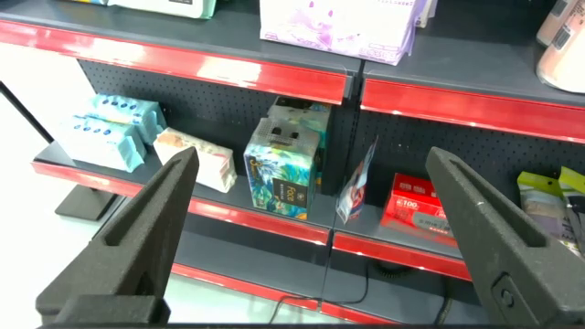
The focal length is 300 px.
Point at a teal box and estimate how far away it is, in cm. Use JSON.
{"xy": [281, 149], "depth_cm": 56.8}
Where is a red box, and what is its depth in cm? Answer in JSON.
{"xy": [413, 209], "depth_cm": 60.6}
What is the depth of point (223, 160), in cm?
67.6
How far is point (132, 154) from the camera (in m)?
0.76
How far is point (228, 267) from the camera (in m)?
1.03
